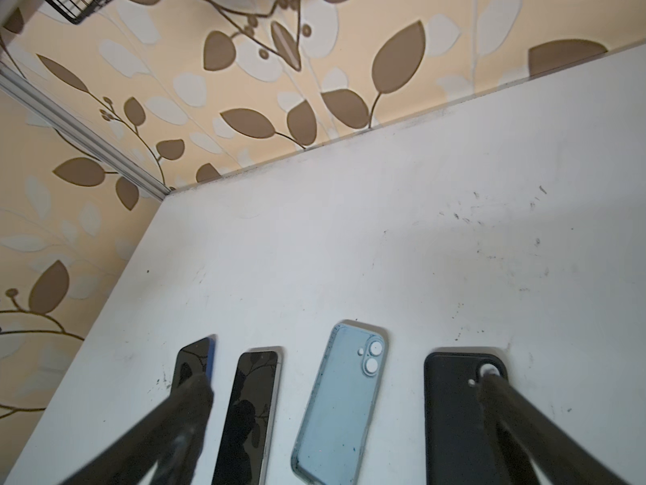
What depth would a depth sensor at the camera report for point (351, 258)? Report lengths in cm. Answer in JSON.
=> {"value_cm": 39.4}
Tell me the distance from the viewpoint to point (275, 380). Report lengths in cm. Answer in JSON.
=> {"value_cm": 35.1}
Need the farther of point (203, 199) and point (420, 445) from the camera. Answer in JSON.
=> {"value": "point (203, 199)"}
Report the depth value at point (505, 219). Report lengths in cm. Answer in JSON.
=> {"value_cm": 30.7}
Point (35, 342) is how far from the camera? Report lengths in cm. Answer in JSON.
=> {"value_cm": 64.4}
What depth does the camera see point (139, 16) at? Report lengths in cm. Answer in JSON.
=> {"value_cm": 47.4}
Using depth, how far is point (351, 258) from point (275, 380)? Report lengths in cm. Answer in JSON.
=> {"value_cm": 17.9}
